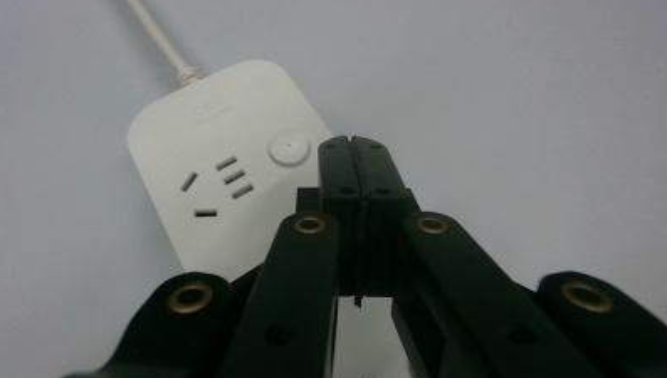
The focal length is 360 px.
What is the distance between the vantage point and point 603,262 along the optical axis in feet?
0.491

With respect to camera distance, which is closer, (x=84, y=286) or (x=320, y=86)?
(x=84, y=286)

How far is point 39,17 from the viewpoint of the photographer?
195 mm

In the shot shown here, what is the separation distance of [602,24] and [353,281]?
0.715 feet

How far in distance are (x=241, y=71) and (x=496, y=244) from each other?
12.6 cm

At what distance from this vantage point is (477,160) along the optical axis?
0.167m

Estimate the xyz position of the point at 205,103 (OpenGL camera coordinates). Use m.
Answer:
(-0.049, 0.033, -0.138)

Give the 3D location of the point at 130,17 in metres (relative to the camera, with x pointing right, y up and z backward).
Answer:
(-0.113, 0.096, -0.196)

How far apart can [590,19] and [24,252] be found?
302 mm

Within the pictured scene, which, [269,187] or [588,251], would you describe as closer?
[269,187]

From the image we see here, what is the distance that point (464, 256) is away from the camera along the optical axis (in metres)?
0.068

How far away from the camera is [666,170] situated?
6.60 inches

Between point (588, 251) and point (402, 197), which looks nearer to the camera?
point (402, 197)

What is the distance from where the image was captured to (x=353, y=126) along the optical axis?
0.172 metres

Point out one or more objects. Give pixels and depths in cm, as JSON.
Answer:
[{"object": "round button", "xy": [289, 148], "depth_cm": 12.9}]

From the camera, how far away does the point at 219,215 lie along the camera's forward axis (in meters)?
0.121

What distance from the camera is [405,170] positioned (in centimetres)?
16.4

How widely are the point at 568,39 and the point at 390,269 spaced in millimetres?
190
